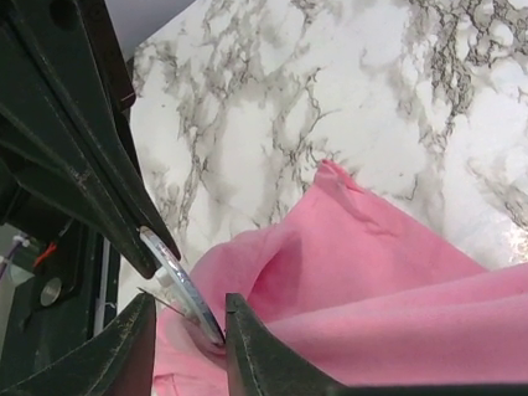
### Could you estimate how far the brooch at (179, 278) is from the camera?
0.141 m

